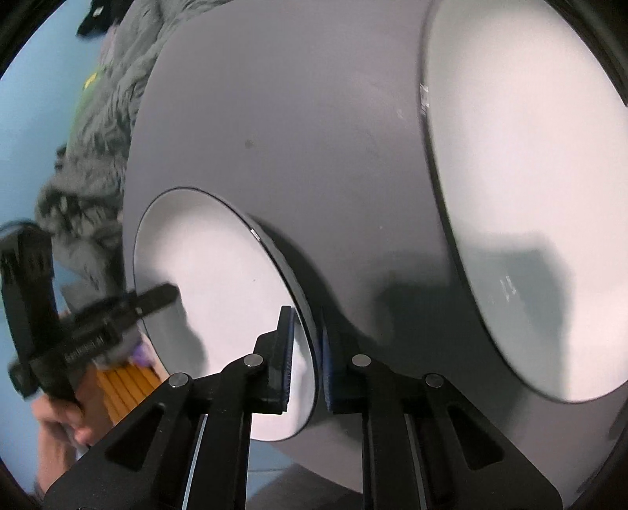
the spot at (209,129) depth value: 14.3 centimetres
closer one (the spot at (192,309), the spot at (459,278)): the spot at (459,278)
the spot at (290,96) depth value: 11.0 centimetres
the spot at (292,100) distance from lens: 11.0 centimetres
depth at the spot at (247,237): 12.7 centimetres
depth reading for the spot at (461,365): 9.2 centimetres
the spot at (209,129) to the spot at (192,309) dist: 13.4 centimetres
